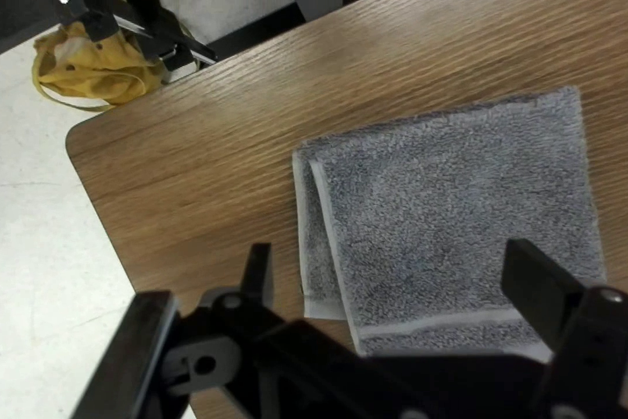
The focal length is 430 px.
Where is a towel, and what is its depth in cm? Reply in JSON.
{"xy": [430, 185], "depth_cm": 30.1}
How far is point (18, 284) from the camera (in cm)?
113.3
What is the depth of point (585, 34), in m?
0.281
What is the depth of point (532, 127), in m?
0.288
